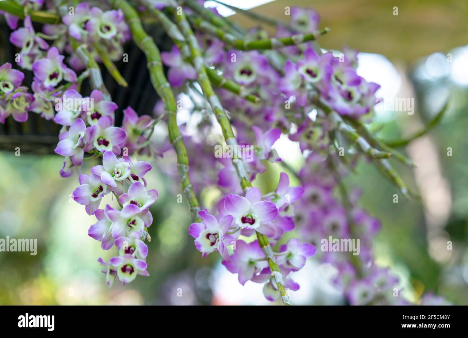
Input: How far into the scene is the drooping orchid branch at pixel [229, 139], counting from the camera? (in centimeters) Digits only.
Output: 70
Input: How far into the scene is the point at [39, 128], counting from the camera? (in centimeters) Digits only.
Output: 100
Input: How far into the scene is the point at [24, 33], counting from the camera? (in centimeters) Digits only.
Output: 80
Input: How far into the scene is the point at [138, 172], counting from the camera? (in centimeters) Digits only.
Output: 65
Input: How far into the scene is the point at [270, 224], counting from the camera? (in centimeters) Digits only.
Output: 67
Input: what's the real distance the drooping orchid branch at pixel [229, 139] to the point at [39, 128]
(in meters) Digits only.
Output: 0.43
